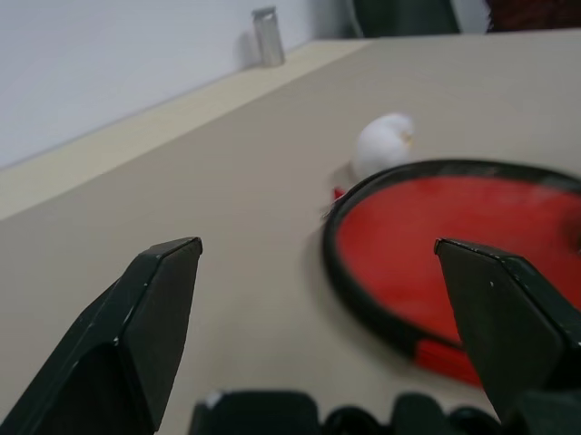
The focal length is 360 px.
pixel (388, 343) depth from viewpoint (millimeters):
183
pixel (410, 370) distance from viewpoint (millimeters):
173
viewer distance to pixel (303, 281) (millimeters):
240
pixel (96, 184) depth from viewpoint (millimeters):
432
pixel (21, 156) vs pixel (142, 314) depth delta (millimeters):
492
measured depth of pixel (280, 21) (millimeters):
795
